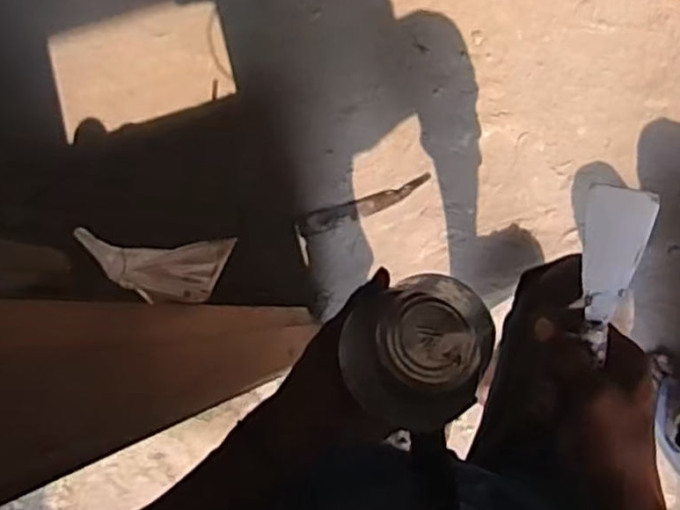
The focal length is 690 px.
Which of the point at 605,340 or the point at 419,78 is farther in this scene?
the point at 419,78

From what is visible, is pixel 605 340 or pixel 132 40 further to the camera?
pixel 132 40

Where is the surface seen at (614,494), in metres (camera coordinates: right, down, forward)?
(0.188, 0.162, 0.466)

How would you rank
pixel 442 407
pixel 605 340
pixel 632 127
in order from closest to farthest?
pixel 605 340
pixel 442 407
pixel 632 127

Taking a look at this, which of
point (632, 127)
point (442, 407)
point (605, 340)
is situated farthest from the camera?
point (632, 127)

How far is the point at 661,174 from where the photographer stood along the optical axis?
4.773 feet

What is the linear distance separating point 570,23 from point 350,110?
1.767ft

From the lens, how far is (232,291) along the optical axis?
5.438 feet

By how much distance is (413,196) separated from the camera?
150.4 cm

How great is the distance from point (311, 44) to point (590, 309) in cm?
119.3

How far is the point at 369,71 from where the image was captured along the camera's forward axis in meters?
1.532

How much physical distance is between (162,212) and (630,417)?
133.3 cm

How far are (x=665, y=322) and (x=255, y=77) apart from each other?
105.3cm

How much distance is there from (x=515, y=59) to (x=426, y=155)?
30.2cm

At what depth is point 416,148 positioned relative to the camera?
4.966ft

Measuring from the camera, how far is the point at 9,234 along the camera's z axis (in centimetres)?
157.4

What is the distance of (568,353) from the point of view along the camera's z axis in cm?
48.0

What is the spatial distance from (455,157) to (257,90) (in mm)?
474

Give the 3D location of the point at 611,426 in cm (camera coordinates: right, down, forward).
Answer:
(18.8, 11.8, 46.9)

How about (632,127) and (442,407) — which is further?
(632,127)

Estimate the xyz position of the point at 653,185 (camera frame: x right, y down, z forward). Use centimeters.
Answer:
(69.4, -15.5, 145.3)

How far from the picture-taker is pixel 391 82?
5.009 feet

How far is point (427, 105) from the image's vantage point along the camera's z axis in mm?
1513
